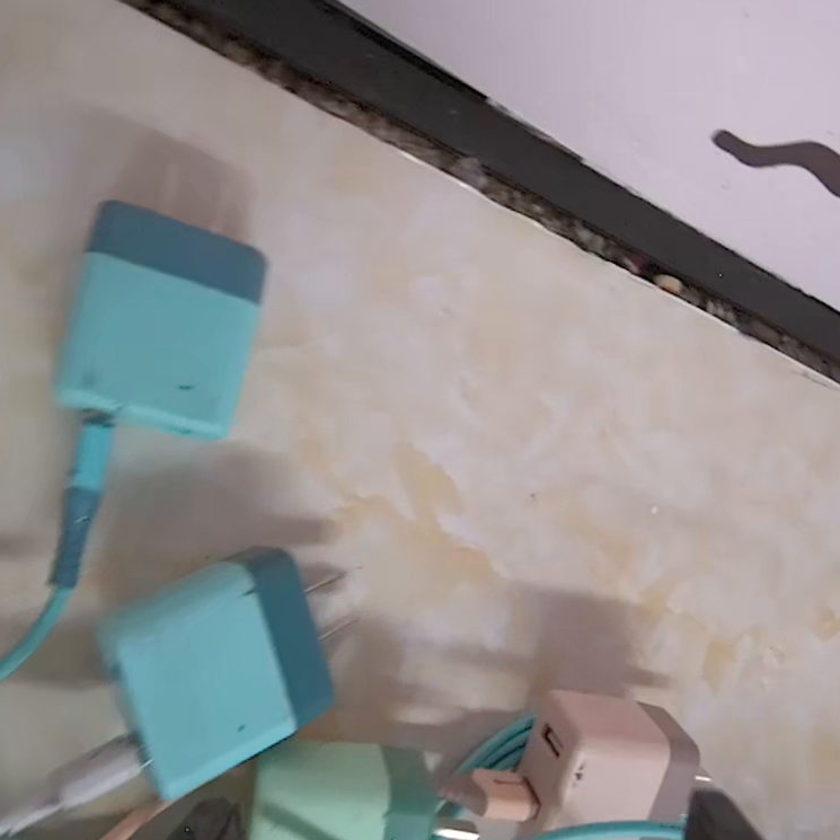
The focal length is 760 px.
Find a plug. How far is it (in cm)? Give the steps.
Location: (213, 653)
Endpoints: (179, 582), (261, 750)
Size in pixels = sqrt((261 - 179)**2 + (750 - 582)**2) = 187 px
Actual size ~ 4.3 cm
Depth = focal length * actual size / size in pixels = 760 * 4.3 / 187 = 17.5 cm
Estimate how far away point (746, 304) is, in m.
0.322
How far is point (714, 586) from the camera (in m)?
0.287
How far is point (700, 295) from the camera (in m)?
0.309
